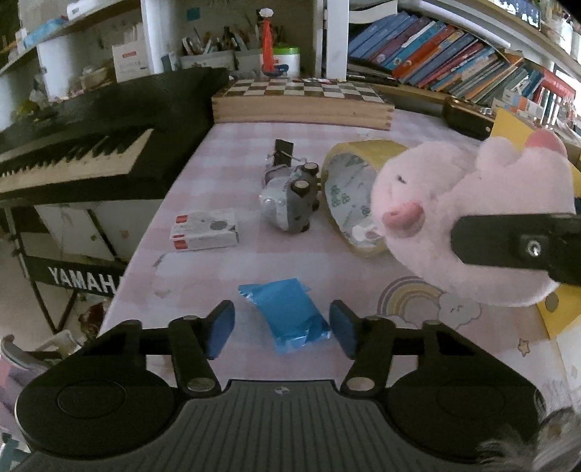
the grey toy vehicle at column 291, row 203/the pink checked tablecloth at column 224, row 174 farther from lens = pink checked tablecloth
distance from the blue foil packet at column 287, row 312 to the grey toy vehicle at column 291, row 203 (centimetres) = 8.8
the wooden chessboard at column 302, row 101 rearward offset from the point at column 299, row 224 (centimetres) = 15.4
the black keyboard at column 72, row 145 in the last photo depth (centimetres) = 36.8
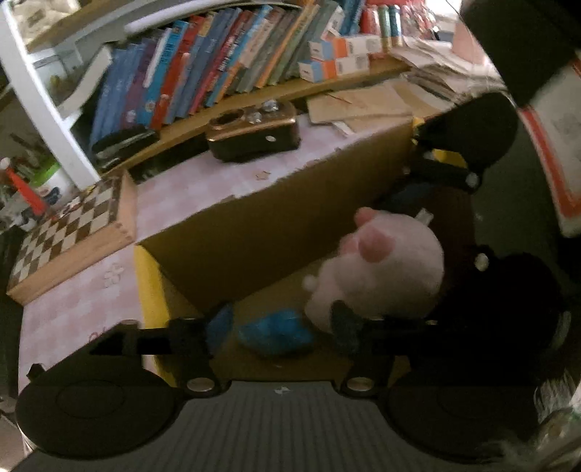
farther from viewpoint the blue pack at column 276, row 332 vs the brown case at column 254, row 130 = brown case
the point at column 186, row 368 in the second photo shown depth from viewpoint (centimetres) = 6.6
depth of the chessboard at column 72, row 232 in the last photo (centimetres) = 31.1
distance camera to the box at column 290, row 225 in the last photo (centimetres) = 20.6
